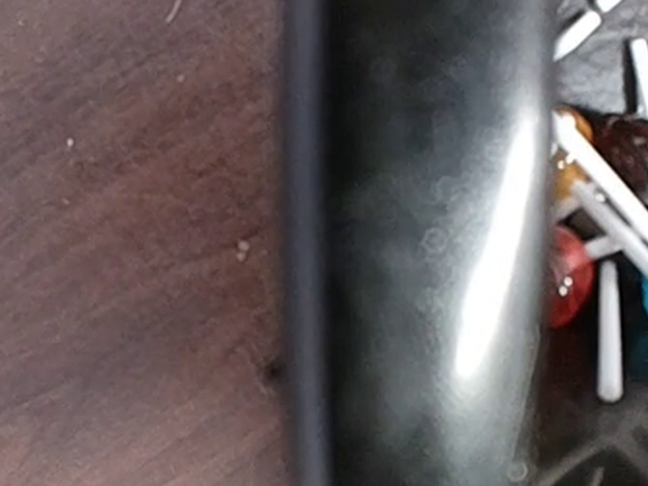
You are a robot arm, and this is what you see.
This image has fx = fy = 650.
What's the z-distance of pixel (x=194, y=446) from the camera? 15.5 centimetres
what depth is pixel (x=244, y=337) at 15.2 centimetres
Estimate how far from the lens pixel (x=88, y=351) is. 15.4 centimetres
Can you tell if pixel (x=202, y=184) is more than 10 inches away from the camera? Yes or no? No
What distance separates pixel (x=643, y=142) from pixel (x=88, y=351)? 13.2 centimetres
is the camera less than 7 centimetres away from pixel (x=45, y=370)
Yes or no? No
